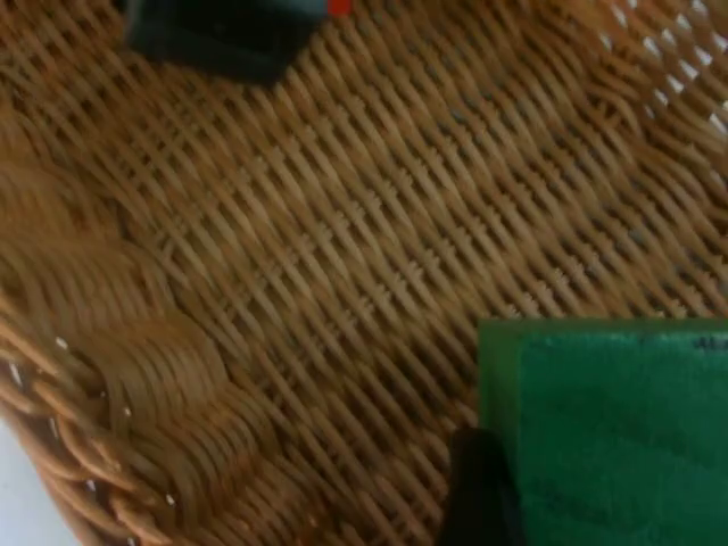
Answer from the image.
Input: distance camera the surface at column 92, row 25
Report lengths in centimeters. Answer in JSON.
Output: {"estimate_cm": 20.1}
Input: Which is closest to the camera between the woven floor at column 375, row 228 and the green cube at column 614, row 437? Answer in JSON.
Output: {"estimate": "green cube"}
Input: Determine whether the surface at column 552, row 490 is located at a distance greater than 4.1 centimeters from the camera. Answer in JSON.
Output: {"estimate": true}
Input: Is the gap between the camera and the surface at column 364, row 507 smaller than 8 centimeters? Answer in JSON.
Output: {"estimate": false}
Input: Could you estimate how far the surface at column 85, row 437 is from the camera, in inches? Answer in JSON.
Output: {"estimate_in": 4.8}
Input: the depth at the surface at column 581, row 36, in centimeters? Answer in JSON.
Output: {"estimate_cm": 20.2}
